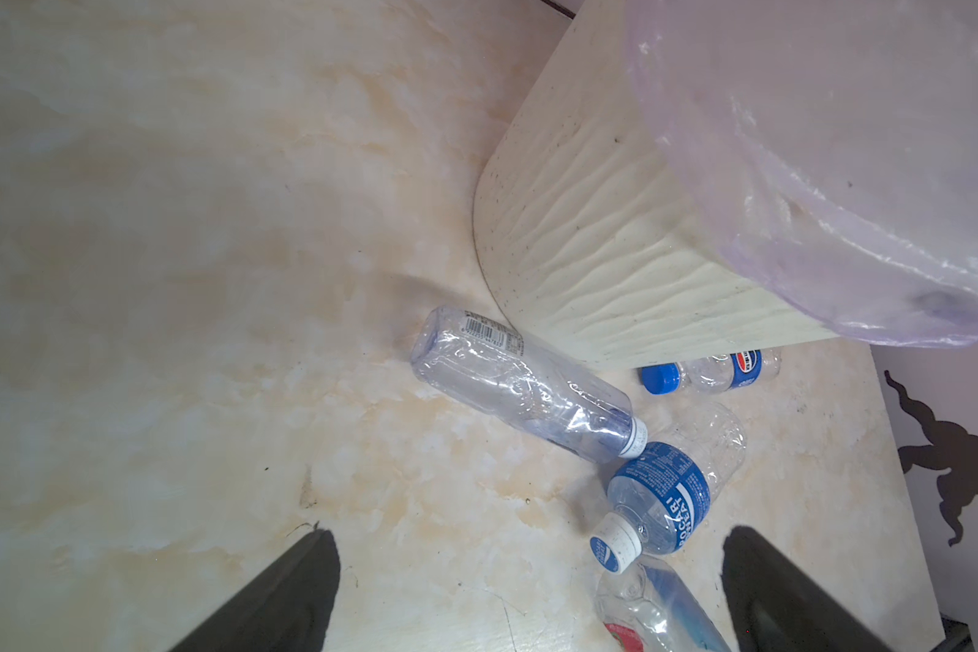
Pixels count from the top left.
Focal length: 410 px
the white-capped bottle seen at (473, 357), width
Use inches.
Roughly 2.1 inches
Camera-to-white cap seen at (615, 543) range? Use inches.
Roughly 10.8 inches
